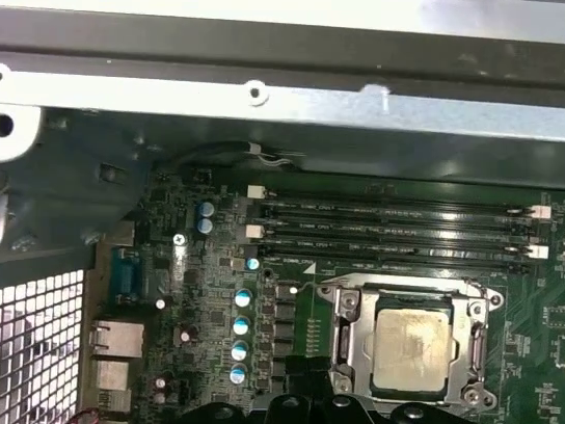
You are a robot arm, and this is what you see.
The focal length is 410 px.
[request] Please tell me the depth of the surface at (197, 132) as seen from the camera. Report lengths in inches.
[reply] 6.1 in.
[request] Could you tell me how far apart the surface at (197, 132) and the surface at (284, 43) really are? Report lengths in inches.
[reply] 3.3 in.
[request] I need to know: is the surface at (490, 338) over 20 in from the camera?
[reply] No.
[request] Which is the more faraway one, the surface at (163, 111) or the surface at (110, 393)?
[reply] The surface at (110, 393).
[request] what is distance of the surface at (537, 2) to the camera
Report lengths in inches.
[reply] 10.1 in.
